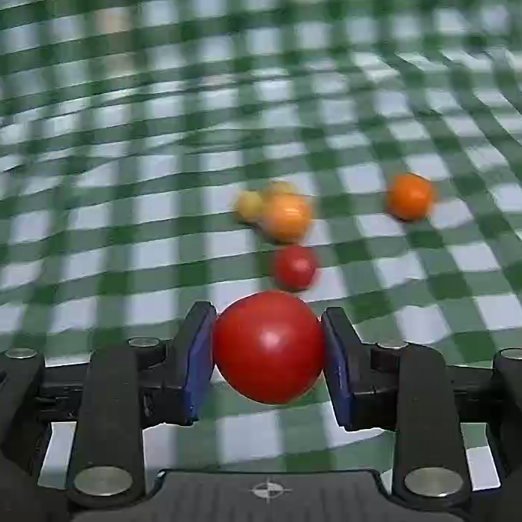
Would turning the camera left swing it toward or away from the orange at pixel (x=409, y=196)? away from
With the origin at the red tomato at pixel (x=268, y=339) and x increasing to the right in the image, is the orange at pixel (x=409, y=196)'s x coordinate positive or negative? positive
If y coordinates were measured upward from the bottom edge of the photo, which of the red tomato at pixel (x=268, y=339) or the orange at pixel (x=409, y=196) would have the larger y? the orange
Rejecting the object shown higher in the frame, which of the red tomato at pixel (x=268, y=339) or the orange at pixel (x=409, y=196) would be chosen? the red tomato
